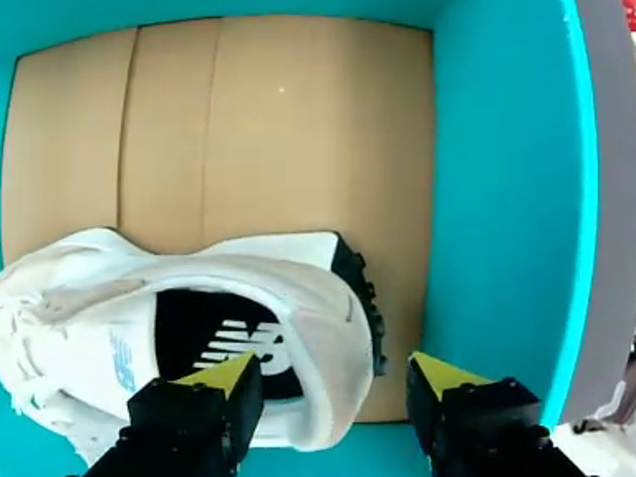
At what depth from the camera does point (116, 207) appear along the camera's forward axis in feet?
0.699

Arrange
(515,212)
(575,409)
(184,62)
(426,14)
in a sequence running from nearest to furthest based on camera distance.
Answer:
(515,212) → (426,14) → (184,62) → (575,409)

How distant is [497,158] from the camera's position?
0.130 meters

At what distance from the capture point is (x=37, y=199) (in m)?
0.213

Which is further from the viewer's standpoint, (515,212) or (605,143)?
(605,143)

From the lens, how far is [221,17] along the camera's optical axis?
199mm

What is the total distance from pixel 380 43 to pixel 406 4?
0.034 m

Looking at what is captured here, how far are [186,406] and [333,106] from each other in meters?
0.185

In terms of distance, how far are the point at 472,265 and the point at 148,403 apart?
143 mm

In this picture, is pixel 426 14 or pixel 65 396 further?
pixel 426 14

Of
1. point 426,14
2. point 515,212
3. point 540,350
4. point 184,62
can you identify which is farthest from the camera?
point 184,62

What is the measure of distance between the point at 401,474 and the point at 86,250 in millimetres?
228

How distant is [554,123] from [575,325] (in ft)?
0.210

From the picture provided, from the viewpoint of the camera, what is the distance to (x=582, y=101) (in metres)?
0.075

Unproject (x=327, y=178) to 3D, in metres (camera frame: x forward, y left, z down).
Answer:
(0.212, -0.005, -0.037)

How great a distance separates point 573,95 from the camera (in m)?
0.077

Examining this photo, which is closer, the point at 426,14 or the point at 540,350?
the point at 540,350

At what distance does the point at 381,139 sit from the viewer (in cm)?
20.9

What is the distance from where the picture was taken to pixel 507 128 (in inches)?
4.75

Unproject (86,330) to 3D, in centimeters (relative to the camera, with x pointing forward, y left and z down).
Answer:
(12.0, 9.6, 3.9)

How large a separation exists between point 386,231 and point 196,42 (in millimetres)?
181

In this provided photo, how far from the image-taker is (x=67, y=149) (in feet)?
0.685

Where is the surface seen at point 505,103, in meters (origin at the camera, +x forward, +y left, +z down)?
(0.120, -0.076, -0.054)
